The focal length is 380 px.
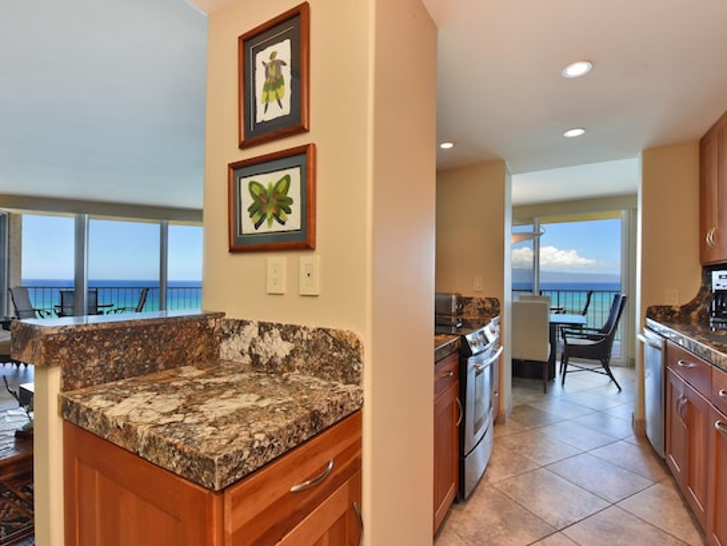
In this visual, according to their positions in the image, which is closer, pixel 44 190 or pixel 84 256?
pixel 44 190

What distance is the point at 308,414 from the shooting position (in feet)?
2.83

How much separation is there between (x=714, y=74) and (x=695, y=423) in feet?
5.48

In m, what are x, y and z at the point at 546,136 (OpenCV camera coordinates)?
(1.28, -0.95, 2.62)

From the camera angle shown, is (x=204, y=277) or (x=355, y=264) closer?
(x=355, y=264)

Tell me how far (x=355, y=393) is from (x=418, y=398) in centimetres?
42

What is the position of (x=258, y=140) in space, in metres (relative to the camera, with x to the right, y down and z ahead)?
(-0.35, -0.44, 1.28)

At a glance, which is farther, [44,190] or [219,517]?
[44,190]

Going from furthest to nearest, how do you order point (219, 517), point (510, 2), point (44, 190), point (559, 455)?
point (44, 190), point (559, 455), point (510, 2), point (219, 517)

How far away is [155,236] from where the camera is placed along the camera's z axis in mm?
6763

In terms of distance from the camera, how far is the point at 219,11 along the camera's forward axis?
143 cm

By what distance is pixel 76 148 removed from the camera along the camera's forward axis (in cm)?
345

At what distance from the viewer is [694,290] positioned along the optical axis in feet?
8.64

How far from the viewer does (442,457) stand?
1743 millimetres

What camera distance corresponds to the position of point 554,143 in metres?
2.74

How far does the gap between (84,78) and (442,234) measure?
269 centimetres

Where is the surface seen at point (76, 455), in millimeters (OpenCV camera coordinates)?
(-711, 454, 958)

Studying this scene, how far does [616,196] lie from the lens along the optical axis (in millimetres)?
5013

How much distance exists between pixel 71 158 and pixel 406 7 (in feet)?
12.7

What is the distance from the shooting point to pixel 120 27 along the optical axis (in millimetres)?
1691

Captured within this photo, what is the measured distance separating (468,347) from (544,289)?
16.0ft

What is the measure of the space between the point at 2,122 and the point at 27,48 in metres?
1.39

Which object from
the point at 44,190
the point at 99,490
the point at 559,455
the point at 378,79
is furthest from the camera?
the point at 44,190
